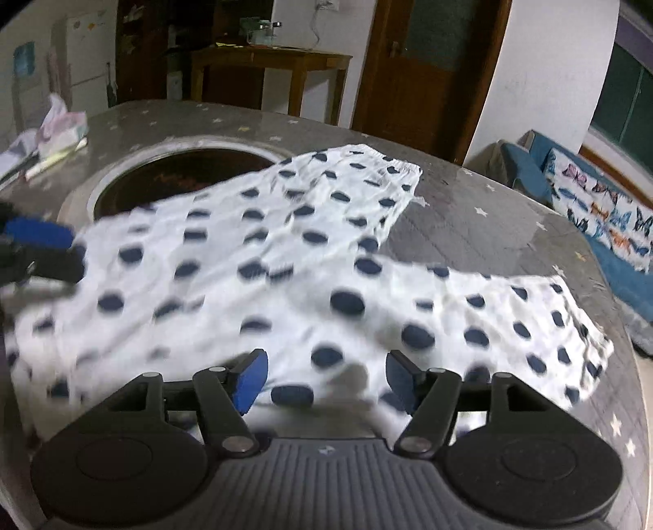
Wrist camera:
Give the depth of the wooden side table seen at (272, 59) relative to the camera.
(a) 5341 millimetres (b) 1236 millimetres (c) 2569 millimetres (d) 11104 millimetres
b
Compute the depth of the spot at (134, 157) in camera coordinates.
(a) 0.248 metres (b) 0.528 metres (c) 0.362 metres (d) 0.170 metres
c
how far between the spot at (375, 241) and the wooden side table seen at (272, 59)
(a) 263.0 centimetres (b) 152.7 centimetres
b
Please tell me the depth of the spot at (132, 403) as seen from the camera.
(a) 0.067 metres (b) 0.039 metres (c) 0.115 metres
a
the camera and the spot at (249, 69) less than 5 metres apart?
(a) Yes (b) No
a
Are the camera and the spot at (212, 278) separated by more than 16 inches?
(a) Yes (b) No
b
